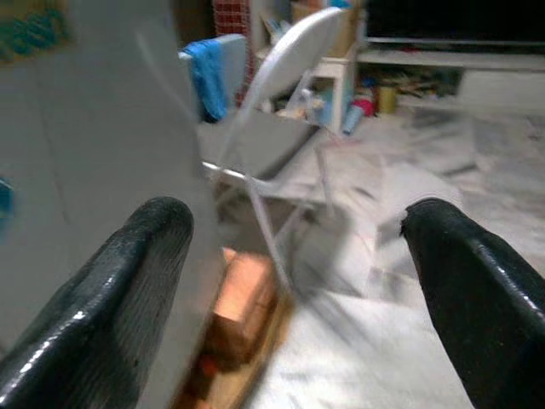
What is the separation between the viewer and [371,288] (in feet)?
3.423

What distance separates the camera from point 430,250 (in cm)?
8.6

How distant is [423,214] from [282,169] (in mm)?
807

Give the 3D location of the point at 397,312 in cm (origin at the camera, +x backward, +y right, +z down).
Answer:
(-97.5, 35.5, 31.4)

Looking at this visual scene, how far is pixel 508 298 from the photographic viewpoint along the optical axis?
0.205 feet

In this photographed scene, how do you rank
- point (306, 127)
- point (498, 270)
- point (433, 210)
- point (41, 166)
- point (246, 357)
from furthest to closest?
point (306, 127)
point (246, 357)
point (41, 166)
point (433, 210)
point (498, 270)

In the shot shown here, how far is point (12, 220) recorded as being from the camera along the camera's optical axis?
0.313m

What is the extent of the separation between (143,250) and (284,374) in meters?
0.898

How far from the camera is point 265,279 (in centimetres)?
88.5

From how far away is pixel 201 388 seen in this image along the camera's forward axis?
83.1 cm

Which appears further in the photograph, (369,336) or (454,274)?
(369,336)

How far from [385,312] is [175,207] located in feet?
3.287

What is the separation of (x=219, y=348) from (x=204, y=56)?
787 mm

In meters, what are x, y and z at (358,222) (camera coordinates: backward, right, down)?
(-1.275, 0.318, 0.080)

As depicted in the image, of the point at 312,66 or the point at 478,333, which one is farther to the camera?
the point at 312,66

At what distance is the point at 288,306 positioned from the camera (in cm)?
99.7

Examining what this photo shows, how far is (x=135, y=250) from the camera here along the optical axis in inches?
2.73

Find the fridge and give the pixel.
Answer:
[94, 128]
